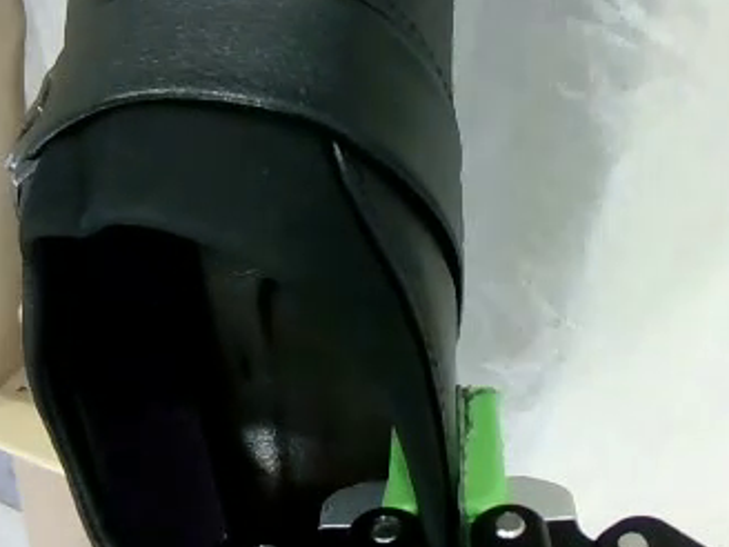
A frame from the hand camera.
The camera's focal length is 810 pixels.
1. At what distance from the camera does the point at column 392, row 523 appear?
approx. 10.8cm
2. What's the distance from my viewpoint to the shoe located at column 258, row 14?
approx. 10.0cm
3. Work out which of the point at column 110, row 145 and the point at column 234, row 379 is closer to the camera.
the point at column 110, row 145
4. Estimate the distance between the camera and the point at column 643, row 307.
approx. 21.7cm
